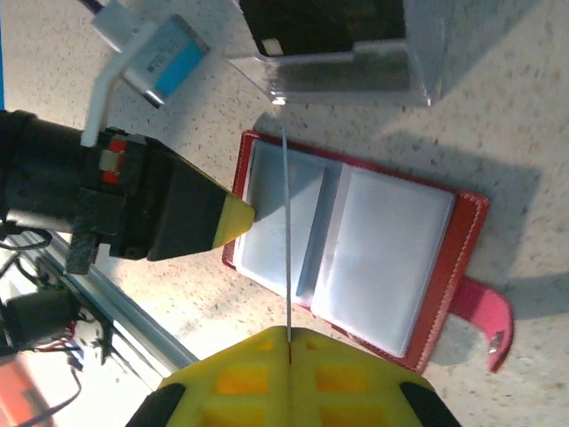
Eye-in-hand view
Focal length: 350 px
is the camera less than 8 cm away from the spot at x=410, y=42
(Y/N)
N.
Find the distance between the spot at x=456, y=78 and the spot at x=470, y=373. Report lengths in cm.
14.7 cm.
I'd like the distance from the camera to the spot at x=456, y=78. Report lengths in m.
0.163 m.
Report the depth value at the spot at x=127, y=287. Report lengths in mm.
378 mm.
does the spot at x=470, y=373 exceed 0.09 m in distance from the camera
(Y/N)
Y.
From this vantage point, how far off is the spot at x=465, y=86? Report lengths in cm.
16.2 cm.
